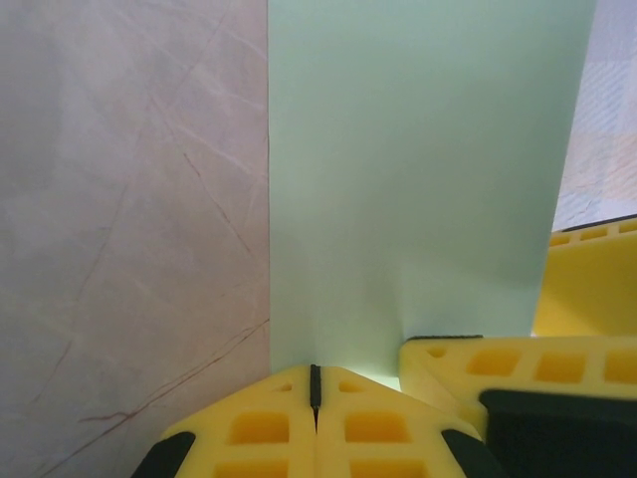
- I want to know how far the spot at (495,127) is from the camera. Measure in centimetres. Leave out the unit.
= 10.7
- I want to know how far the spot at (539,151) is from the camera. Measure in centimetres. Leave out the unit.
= 12.5
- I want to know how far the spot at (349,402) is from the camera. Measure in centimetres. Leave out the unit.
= 7.2
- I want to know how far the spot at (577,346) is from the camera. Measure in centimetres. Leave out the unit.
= 6.9
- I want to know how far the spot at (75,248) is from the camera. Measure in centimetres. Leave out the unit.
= 5.4
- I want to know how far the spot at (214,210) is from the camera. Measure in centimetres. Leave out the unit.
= 6.7
